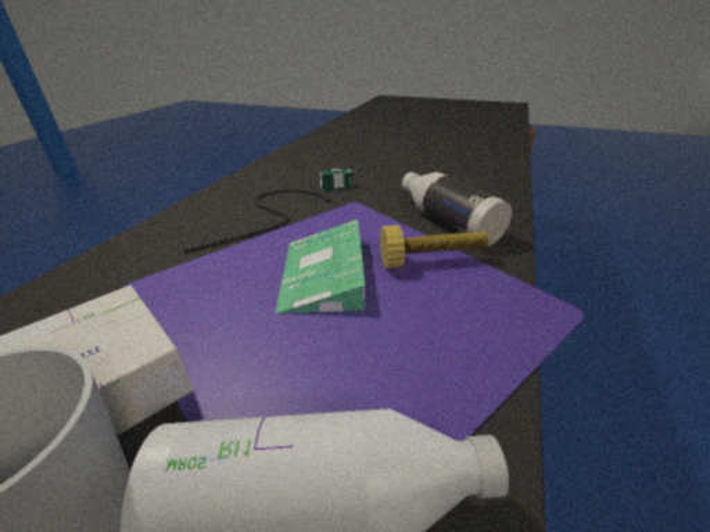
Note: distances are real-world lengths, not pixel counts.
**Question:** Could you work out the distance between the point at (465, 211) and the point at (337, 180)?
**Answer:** 0.244 meters

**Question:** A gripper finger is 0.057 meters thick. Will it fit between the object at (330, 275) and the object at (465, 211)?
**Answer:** Yes

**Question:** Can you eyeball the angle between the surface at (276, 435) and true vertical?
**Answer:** 77 deg

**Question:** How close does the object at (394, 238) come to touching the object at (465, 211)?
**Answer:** 0.005 meters

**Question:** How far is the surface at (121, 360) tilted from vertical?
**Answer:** 90 deg

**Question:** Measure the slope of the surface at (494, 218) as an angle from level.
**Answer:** 90 deg

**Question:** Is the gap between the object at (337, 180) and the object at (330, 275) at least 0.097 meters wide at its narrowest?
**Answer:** Yes

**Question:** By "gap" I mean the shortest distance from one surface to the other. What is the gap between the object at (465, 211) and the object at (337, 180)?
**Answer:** 0.095 meters

